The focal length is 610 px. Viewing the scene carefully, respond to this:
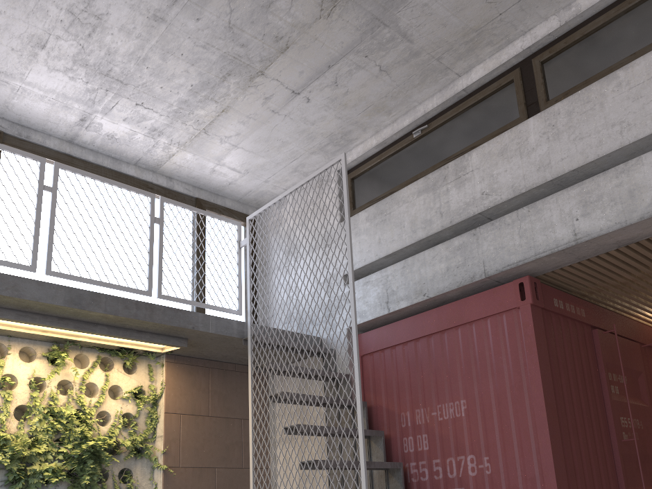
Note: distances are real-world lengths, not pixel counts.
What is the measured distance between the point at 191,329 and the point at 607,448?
3.58m

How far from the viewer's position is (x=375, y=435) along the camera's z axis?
510 centimetres

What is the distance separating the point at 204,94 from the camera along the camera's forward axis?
564 centimetres

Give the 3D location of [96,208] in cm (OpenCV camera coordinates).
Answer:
(-226, -34, 611)

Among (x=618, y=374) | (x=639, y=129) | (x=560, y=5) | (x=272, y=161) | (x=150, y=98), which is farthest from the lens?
(x=272, y=161)

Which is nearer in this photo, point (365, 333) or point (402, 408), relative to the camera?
point (402, 408)

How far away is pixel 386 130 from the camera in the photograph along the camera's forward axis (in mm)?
6175

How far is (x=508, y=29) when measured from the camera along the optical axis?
16.9 ft

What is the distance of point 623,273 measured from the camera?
4.89 m

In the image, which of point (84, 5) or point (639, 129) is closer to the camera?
point (639, 129)

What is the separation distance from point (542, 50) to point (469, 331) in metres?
2.28

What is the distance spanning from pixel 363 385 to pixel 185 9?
3438mm

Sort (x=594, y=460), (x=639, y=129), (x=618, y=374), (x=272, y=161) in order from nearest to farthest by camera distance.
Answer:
(x=639, y=129), (x=594, y=460), (x=618, y=374), (x=272, y=161)

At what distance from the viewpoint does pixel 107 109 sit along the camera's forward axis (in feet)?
18.9

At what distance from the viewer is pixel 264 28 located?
4.99 meters

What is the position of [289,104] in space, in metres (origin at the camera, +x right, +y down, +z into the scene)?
(-0.33, -1.25, 5.82)

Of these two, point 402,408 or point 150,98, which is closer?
point 402,408

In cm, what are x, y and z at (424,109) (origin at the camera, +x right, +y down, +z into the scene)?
(90, -121, 584)

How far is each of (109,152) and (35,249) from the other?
6.83ft

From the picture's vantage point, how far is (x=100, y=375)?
5457mm

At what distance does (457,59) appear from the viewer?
541cm

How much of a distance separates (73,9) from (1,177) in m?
1.75

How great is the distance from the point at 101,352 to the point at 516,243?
3.75m
